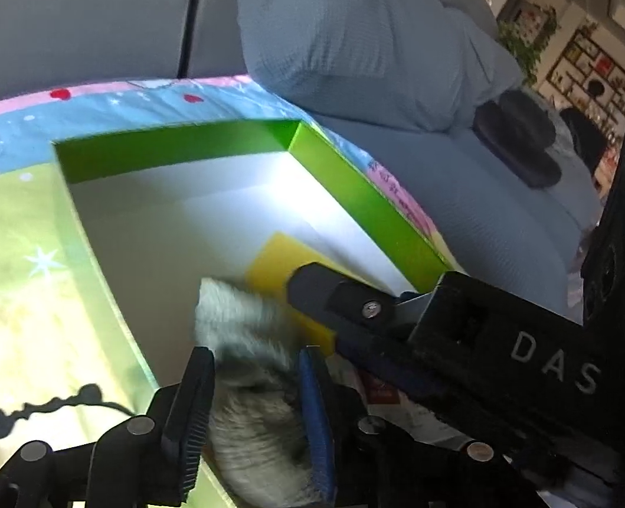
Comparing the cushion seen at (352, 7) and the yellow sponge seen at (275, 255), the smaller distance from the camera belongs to the yellow sponge.
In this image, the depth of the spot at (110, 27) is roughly 35 cm.
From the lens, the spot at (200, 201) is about 25 cm away.
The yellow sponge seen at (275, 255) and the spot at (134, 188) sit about 10 cm from each other.
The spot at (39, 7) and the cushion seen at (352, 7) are 39 cm apart.
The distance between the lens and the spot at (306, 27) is 36 cm.
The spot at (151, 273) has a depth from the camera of 20 cm.
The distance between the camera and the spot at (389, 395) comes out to 16 cm.
